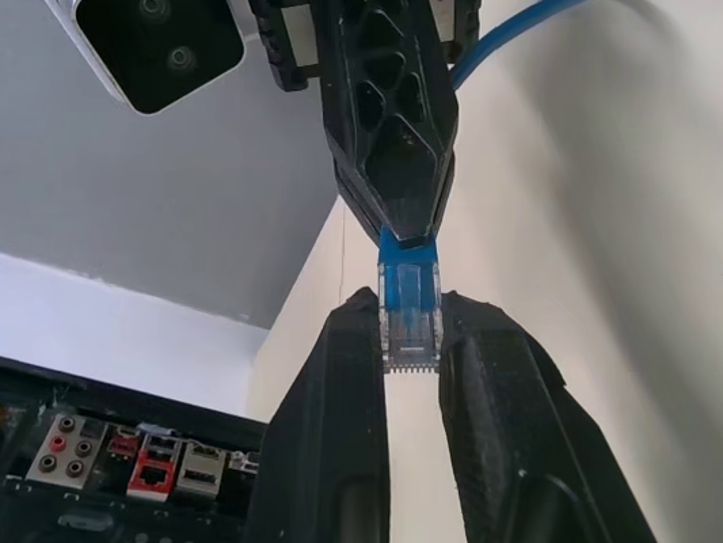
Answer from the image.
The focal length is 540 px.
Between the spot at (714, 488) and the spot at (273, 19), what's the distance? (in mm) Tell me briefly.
The real-world distance between the spot at (714, 488) and the spot at (273, 19) is approximately 158 millimeters.

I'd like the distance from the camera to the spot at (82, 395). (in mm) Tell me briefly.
The distance from the camera to the spot at (82, 395) is 271 millimeters.

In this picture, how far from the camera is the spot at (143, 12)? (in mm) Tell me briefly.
From where the picture was taken, the spot at (143, 12) is about 146 millimeters away.

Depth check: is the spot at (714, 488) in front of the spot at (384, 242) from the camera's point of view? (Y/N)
N.

